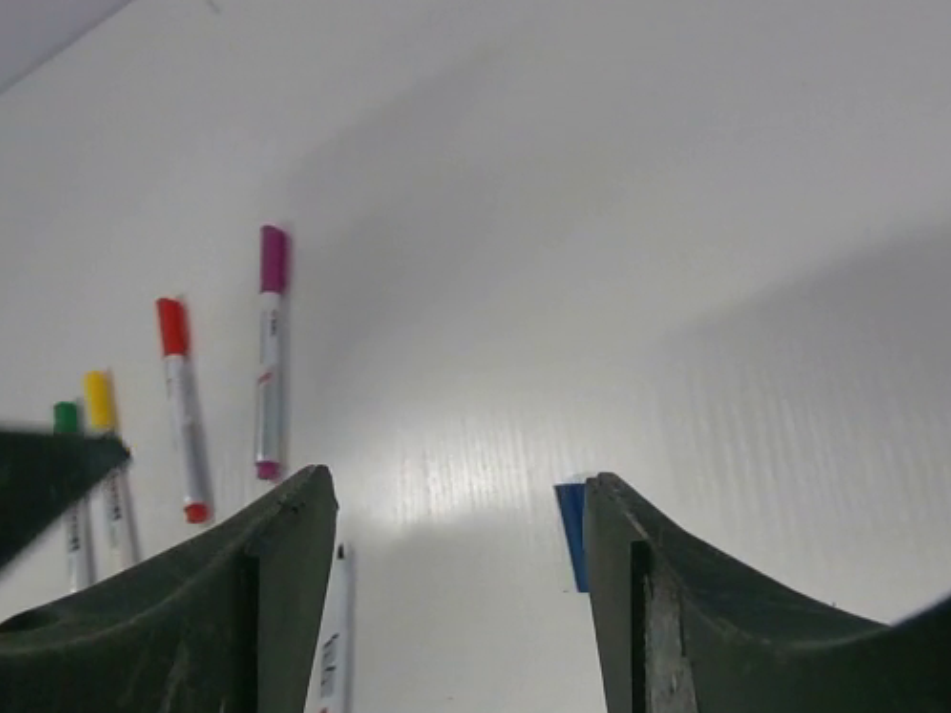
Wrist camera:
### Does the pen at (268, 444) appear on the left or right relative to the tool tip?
Looks like left.

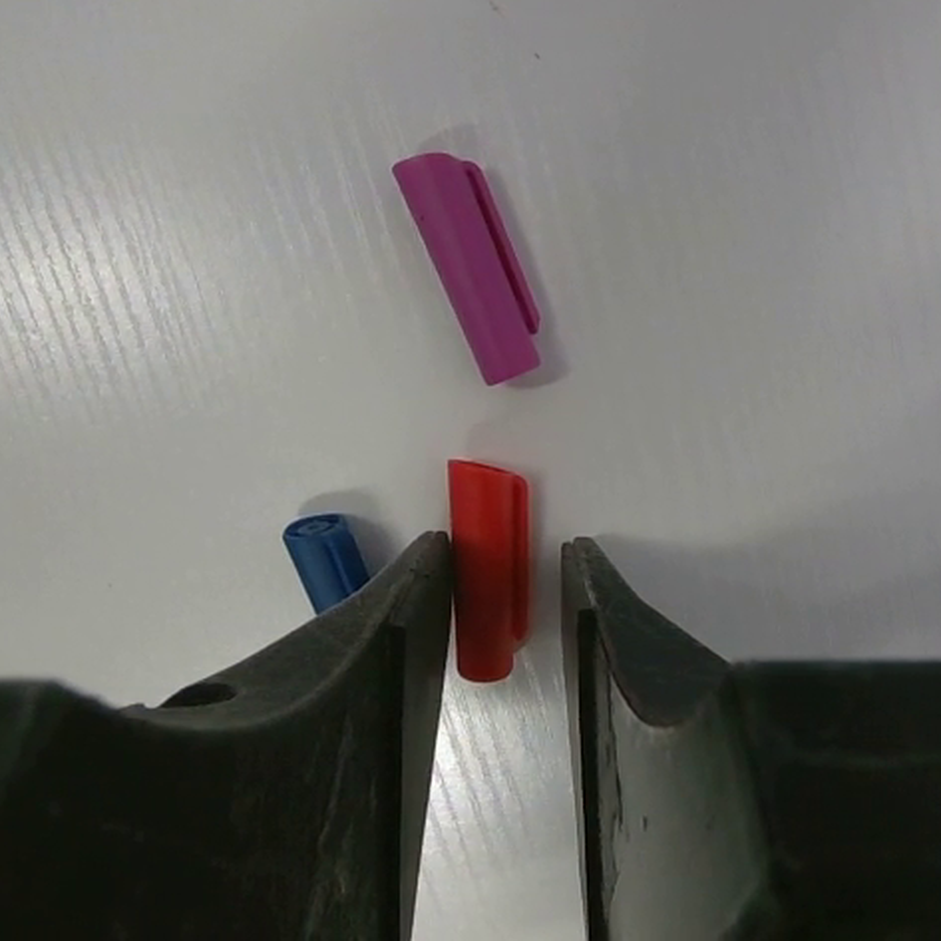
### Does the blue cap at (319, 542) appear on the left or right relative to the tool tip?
Looks like left.

